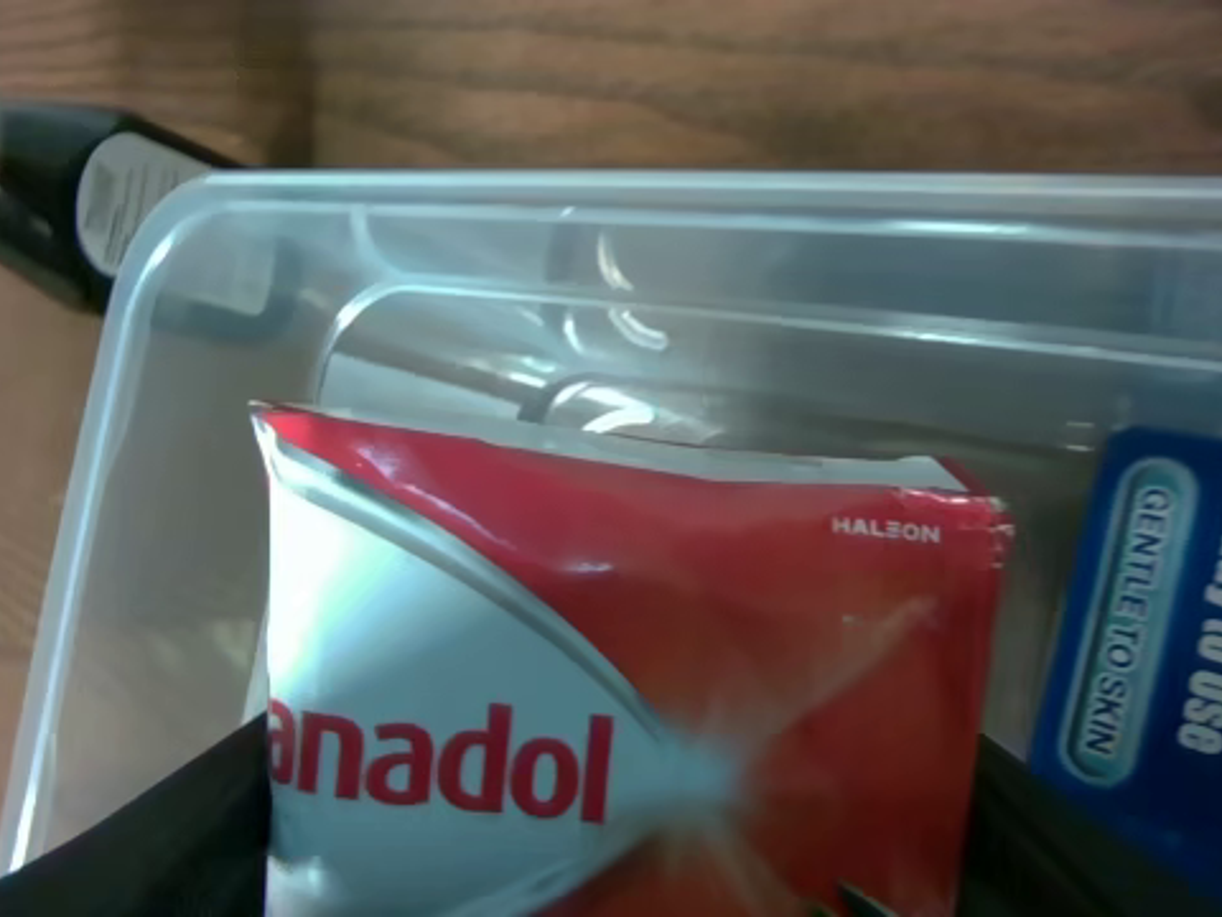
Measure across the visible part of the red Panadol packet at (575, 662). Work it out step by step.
Real span ≈ 5.9 cm
Endpoints: (269, 660), (984, 666)
Span in the image = sqrt((984 - 269)^2 + (666 - 660)^2) = 715 px
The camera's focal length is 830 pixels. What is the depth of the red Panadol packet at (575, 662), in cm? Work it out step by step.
Depth = focal length * real span / span in the image = 830 * 5.9 / 715 = 6.8 cm
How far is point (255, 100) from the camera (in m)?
0.277
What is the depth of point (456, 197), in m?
0.098
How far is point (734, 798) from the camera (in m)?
0.067
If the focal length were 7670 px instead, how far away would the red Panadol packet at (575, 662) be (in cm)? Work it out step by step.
Depth = focal length * real span / span in the image = 7670 * 5.9 / 715 = 63.3 cm
